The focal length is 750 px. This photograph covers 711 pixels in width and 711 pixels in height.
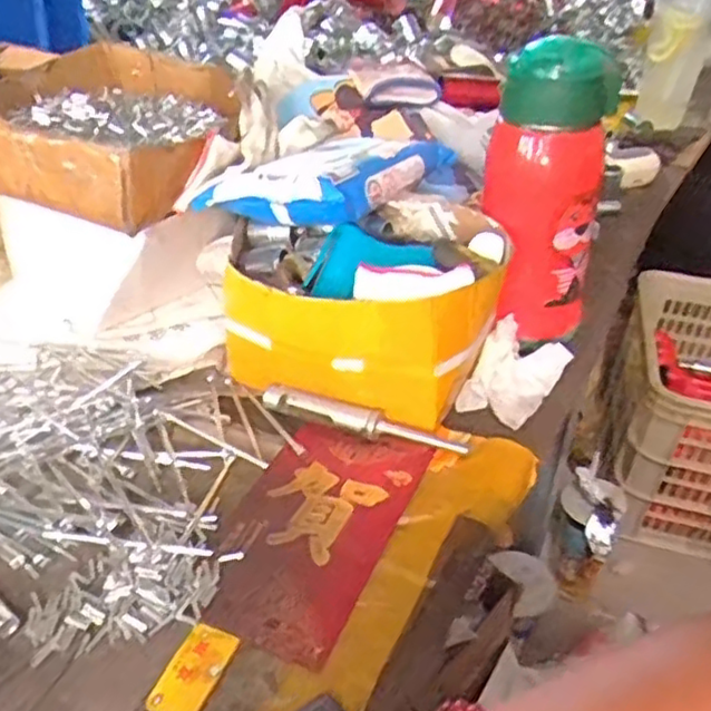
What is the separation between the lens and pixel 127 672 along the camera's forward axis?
345 millimetres

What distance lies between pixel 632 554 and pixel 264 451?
85.4cm

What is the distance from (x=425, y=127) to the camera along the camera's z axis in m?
0.67

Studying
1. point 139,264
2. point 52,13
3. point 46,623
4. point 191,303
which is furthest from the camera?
point 52,13

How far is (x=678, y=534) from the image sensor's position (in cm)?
112.0

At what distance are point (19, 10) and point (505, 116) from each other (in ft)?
1.61

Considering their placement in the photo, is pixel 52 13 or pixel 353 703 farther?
pixel 52 13

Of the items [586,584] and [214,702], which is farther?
[586,584]

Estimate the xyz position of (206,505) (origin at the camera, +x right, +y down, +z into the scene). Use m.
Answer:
(-0.084, 0.085, 0.425)

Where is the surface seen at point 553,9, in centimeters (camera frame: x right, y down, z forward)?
(32.2, -56.4, 121.9)

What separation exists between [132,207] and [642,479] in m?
0.87

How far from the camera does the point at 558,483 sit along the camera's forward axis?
3.276 ft

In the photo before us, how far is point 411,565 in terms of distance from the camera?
39.1cm

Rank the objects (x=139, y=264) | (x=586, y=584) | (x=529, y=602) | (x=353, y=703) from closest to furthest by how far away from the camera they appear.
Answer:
(x=353, y=703) < (x=139, y=264) < (x=529, y=602) < (x=586, y=584)

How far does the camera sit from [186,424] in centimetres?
46.5

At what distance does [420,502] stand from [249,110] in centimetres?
30.9

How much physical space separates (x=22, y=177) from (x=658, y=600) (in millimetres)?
985

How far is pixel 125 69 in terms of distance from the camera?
2.102 feet

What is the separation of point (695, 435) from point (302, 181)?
770 millimetres

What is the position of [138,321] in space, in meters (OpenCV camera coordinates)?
(-0.170, -0.027, 0.586)

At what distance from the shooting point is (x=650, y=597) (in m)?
1.07

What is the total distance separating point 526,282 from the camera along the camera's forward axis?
52.5 cm
